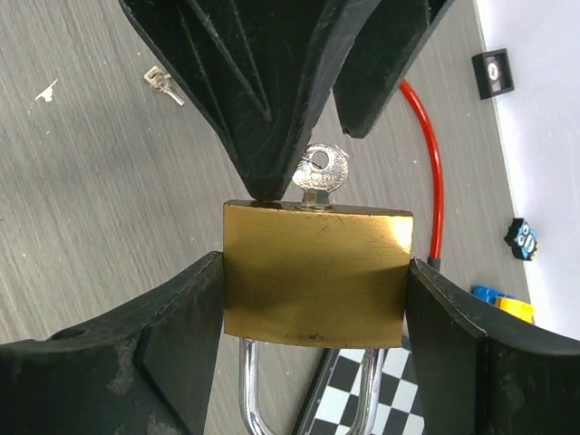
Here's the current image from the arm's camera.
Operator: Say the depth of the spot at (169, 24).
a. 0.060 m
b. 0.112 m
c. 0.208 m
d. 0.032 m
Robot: b
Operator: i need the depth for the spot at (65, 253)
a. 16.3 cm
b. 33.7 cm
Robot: b
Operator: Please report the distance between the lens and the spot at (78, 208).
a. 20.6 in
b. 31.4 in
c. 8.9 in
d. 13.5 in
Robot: d
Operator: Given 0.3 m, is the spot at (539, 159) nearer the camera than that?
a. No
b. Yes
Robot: a
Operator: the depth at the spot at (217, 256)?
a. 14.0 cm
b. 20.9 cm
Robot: a
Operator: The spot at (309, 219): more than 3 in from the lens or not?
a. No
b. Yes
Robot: b
